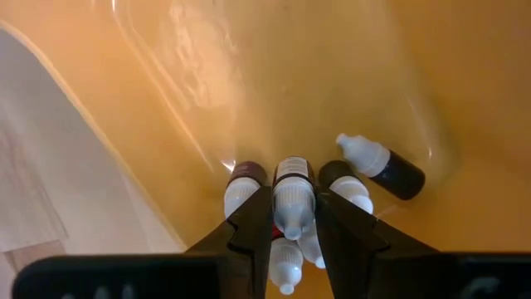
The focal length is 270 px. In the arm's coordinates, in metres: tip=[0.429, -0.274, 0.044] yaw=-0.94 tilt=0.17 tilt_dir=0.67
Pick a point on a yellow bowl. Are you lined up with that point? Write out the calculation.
Yellow bowl: pixel (348, 75)
Spot straight below the gripper: (295, 195)
Gap right in the image ≈ 0.029 m
Gap up in the image ≈ 0.050 m
Image right, in the arm's axes = (cos(yaw), sin(yaw)) = (cos(-0.94), sin(-0.94)) = (0.590, -0.808)
Image up, in the arm's axes = (-sin(yaw), cos(yaw)) = (0.808, 0.590)
Move = gap right * image right + gap up * image up = 0.029 * (0.590, -0.808) + 0.050 * (0.808, 0.590) = (0.058, 0.006) m
Target = tip + move = (0.429, -0.274) + (0.058, 0.006) = (0.487, -0.268) m
Length of the move = sqrt(0.058^2 + 0.006^2) = 0.058 m
Lined up (within 0.02 m)? 0.058 >= 0.02, so no
